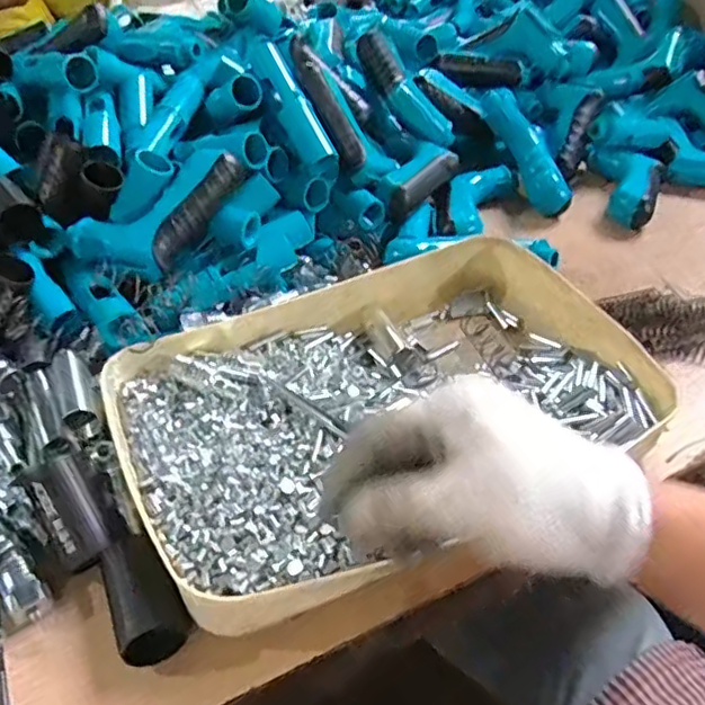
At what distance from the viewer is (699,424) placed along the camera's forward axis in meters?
0.47

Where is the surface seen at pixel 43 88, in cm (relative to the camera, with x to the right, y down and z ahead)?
(-27.2, -23.3, 60.2)

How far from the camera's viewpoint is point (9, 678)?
1.153 feet

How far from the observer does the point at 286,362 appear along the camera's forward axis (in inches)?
19.78

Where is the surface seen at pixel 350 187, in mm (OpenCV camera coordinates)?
(-2, -150, 622)

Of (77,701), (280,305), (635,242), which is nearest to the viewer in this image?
(77,701)

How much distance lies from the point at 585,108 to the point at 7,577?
2.215ft

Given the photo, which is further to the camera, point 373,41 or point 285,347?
point 373,41

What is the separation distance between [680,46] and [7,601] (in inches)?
36.23

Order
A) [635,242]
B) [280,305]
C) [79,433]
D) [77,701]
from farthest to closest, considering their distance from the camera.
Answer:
1. [635,242]
2. [280,305]
3. [79,433]
4. [77,701]

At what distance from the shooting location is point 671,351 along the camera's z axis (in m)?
0.52

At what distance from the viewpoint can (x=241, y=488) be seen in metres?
0.39

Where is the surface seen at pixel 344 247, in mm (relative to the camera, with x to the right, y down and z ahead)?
(-7, -91, 588)

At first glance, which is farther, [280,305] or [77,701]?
[280,305]

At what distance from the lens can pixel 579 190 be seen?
727 mm

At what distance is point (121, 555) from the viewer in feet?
1.21

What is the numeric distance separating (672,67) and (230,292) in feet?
2.11

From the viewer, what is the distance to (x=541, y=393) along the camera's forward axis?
1.515 ft

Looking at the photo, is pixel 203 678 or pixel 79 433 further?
pixel 79 433

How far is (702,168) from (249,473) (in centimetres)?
58.3

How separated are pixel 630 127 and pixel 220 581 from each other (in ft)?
2.06

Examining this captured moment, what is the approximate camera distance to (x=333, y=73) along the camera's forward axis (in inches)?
25.40

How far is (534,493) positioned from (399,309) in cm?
31.5
